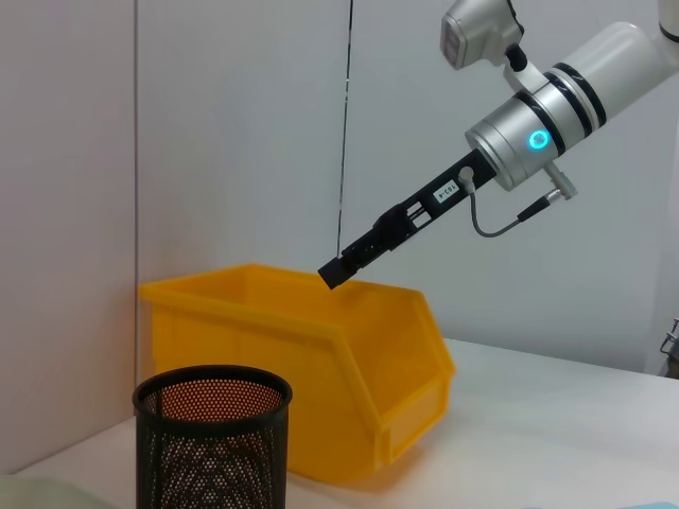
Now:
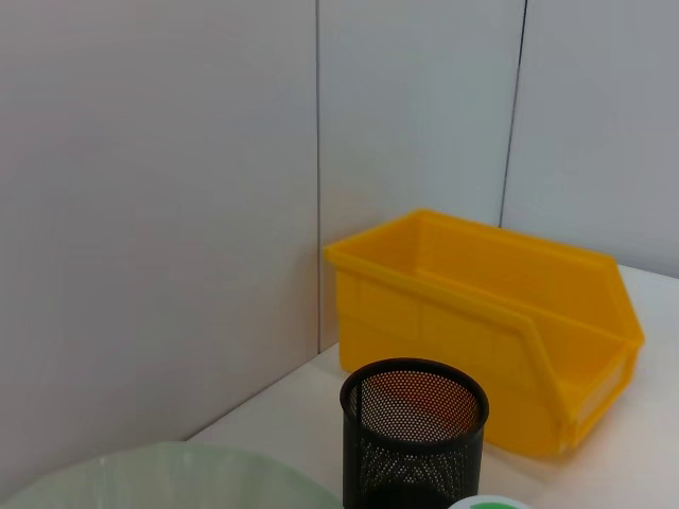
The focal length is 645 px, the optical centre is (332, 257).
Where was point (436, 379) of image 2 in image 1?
[240, 384]
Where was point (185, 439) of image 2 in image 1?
out of view
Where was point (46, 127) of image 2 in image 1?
out of view
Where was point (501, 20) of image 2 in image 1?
[324, 112]
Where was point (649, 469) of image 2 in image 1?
[466, 490]
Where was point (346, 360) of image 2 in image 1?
hidden
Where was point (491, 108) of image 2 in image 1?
[320, 190]
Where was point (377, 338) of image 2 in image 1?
hidden
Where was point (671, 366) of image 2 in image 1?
[487, 409]
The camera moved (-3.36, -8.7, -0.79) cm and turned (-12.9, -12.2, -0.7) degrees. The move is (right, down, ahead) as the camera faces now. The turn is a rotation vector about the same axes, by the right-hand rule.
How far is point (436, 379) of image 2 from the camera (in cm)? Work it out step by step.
Match in image 1: (240, 384)
Lens distortion: small
Without the rotation = (240, 384) rotated by (12.9, 12.2, 0.7) degrees = (378, 236)
Disparity in y = 236 - 379 = -143 px
Pixels from centre = 236 - 257 = -21 px
Depth = (focal length * move down - pixels from centre * move ahead) / disparity = (645 * (-8.7) - (-21) * (-0.79)) / (-143) = (-5611.5 - 16.59) / (-143) = -5628.09 / (-143) = 39.4 cm
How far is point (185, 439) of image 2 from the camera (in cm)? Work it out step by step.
Match in image 1: out of view, so can't triangulate
Depth by eye: about 49.4 cm
